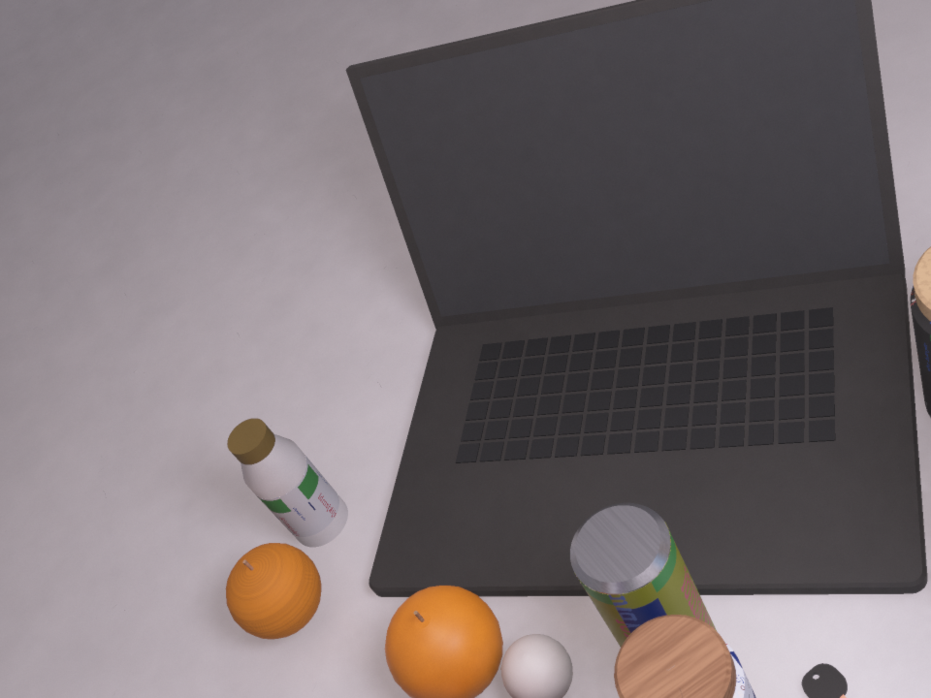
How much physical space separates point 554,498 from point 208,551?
28.4 cm

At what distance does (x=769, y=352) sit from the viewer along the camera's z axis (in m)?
0.763

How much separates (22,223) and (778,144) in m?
0.926

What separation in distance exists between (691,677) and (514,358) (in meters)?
0.377

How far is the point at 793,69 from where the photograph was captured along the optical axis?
714mm

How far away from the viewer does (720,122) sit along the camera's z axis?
0.747m

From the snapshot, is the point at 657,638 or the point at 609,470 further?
the point at 609,470

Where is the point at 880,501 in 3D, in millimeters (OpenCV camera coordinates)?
(246, 91, 663)

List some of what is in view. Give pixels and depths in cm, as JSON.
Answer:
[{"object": "bottle", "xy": [288, 483], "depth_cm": 77.0}, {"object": "ball", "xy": [536, 668], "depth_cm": 64.6}]

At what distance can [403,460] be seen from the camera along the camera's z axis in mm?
828

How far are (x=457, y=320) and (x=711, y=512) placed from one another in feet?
0.931

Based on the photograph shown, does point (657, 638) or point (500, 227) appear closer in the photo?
point (657, 638)

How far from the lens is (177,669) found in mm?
797

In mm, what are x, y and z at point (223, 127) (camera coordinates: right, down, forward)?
(-278, -254, 1278)

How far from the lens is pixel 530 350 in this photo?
84.9 cm

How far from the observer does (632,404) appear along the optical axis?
778 mm

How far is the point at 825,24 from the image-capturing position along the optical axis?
27.34 inches

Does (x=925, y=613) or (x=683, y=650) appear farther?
(x=925, y=613)
